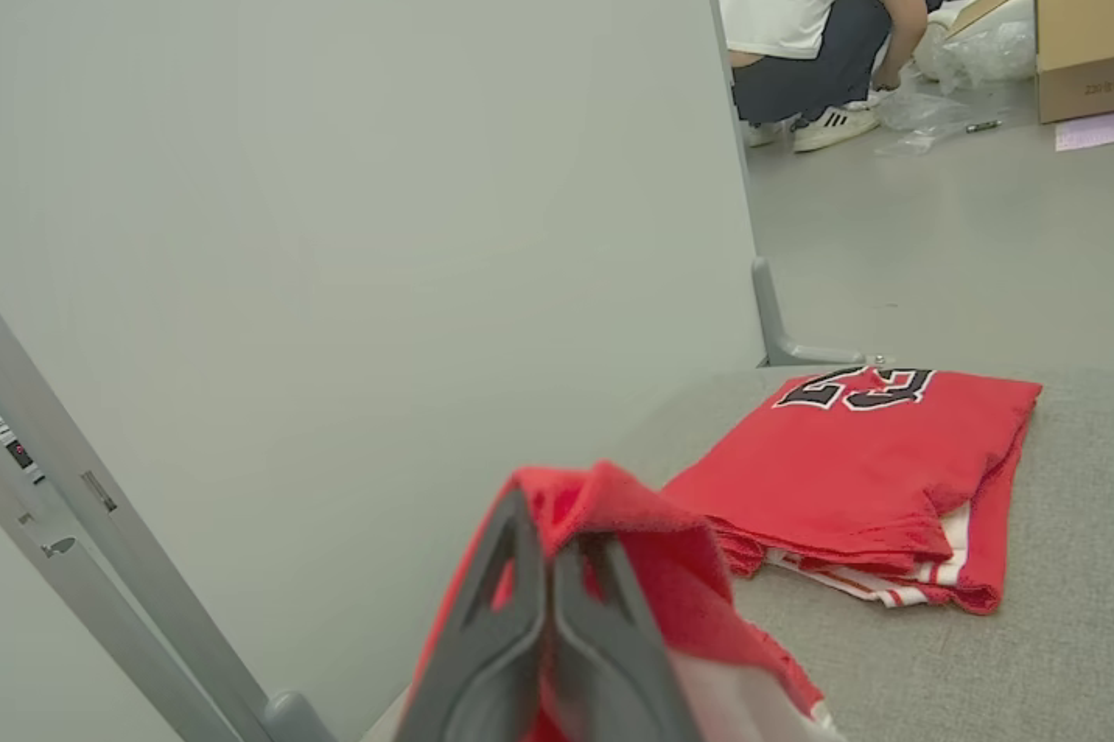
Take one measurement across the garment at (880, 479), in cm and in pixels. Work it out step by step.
True span: about 19.8 cm
Edge pixels: (713, 448), (1009, 504)
Apparent span = sqrt((1009 - 713)^2 + (504 - 448)^2) = 301 px
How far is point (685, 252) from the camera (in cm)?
109.3
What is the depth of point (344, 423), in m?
0.702
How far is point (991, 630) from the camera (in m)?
0.358
